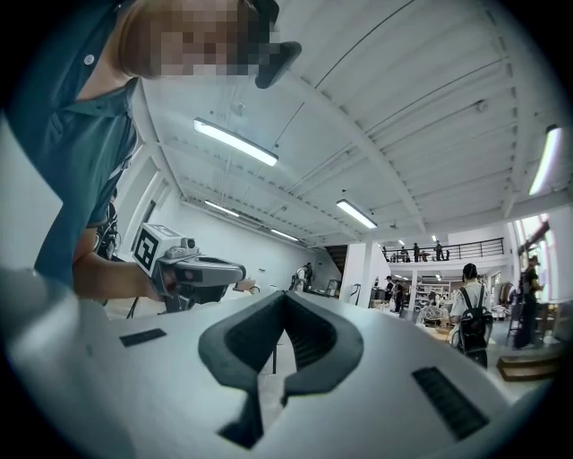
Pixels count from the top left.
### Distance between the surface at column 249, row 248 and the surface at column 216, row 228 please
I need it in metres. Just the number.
1.44

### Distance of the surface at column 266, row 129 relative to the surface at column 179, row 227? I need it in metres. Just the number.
4.60

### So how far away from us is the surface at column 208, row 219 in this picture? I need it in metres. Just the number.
4.53

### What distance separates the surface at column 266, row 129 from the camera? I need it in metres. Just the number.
1.50

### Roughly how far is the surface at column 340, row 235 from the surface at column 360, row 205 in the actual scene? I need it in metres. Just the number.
1.98

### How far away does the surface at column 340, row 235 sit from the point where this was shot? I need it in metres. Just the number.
4.40

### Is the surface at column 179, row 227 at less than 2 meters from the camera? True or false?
False

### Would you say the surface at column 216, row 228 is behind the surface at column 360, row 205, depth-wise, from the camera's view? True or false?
True

